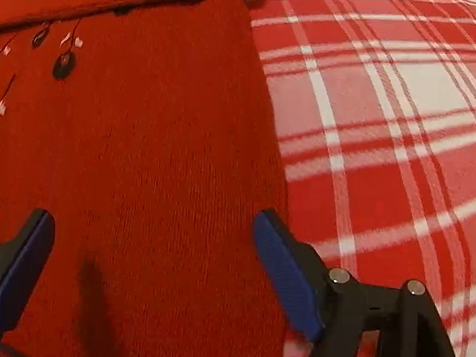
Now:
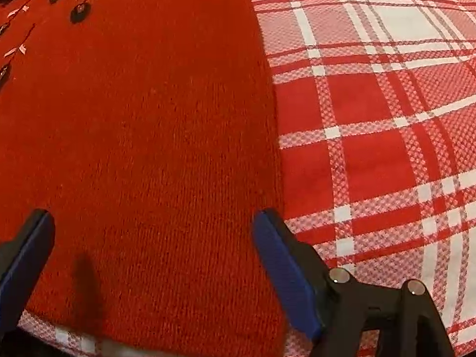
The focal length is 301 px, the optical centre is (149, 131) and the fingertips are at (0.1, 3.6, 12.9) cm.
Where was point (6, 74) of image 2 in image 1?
out of view
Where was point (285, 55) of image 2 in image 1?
[299, 140]
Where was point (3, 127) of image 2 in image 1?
out of view
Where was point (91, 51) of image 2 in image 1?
[76, 122]
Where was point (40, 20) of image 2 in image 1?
[21, 70]
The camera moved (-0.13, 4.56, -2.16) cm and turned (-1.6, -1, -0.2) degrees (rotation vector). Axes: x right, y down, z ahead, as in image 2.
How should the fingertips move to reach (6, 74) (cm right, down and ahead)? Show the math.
Same point in image 1: out of view, so can't triangulate
Depth ≈ 22.2 cm
Right of the camera ≈ -11.7 cm
Down from the camera ≈ -4.7 cm
From the fingertips = (right, down, depth) - fingertips = (-11.7, -4.7, 22.2) - (0.1, 3.6, 12.9) = (-11.8, -8.3, 9.3) cm
Would closing now pinch that exact spot? no
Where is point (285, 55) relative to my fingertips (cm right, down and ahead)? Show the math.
Same point in image 1: (299, 140)
Lens distortion: too large to triangulate
Depth ≈ 16.0 cm
Right of the camera ≈ 8.0 cm
Down from the camera ≈ -4.5 cm
From the fingertips = (right, down, depth) - fingertips = (8.0, -4.5, 16.0) - (0.1, 3.6, 12.9) = (7.9, -8.1, 3.1) cm
Would closing now pinch that exact spot? no
